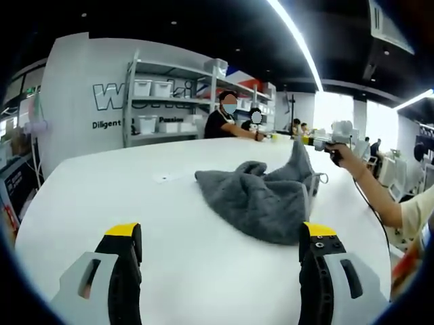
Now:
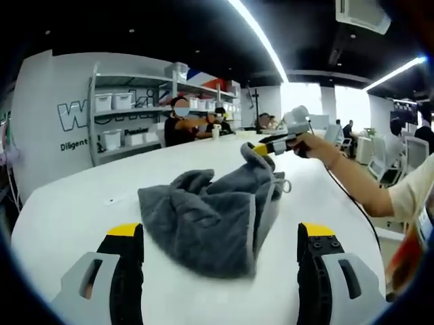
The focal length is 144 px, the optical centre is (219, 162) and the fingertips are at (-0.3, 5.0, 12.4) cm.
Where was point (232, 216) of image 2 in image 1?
[289, 198]
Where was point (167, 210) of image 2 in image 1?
[236, 189]
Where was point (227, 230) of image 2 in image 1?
[287, 208]
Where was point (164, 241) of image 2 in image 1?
[232, 214]
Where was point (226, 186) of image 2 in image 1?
[278, 177]
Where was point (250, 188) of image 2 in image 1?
[298, 180]
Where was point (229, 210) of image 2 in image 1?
[286, 193]
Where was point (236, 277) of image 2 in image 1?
[293, 245]
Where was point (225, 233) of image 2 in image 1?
[286, 210]
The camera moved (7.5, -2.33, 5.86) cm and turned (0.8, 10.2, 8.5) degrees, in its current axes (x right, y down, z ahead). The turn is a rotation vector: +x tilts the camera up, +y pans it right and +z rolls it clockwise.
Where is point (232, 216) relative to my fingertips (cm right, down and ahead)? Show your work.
Match in image 1: (289, 198)
Lens distortion: too large to triangulate
Estimated depth ≈ 19.6 cm
Right of the camera ≈ 1.9 cm
Down from the camera ≈ 7.8 cm
From the fingertips = (right, down, depth) − fingertips = (1.9, 7.8, 19.6) − (-0.3, 5.0, 12.4) = (2.2, 2.8, 7.2) cm
If I closed now, would that point be between the fingertips? no
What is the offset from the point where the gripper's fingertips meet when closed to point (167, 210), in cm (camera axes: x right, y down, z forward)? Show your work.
Match in image 1: (236, 189)
Lens distortion: too large to triangulate
Estimated depth ≈ 20.8 cm
Right of the camera ≈ -8.2 cm
Down from the camera ≈ 7.7 cm
From the fingertips = (right, down, depth) − fingertips = (-8.2, 7.7, 20.8) − (-0.3, 5.0, 12.4) = (-7.9, 2.7, 8.4) cm
If I closed now, would that point be between the fingertips? no
